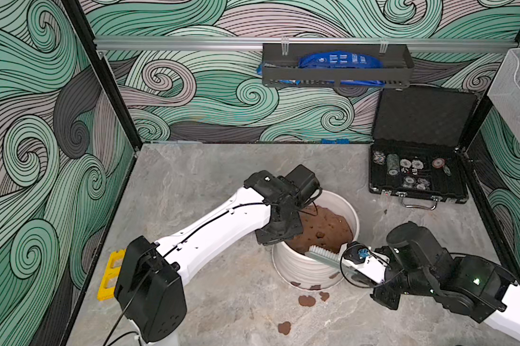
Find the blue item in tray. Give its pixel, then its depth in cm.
(323, 59), 94.6 cm
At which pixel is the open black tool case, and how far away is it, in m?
(415, 157), 1.191 m
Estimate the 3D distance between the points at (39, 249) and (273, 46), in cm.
76.2
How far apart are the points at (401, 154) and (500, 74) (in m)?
0.37
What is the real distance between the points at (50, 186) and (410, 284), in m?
0.82
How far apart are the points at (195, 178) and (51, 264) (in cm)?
45.1
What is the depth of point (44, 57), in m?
0.80
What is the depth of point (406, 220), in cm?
103.4
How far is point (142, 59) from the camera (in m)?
1.02
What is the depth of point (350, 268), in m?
0.61
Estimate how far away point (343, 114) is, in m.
1.19
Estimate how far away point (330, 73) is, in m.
0.91
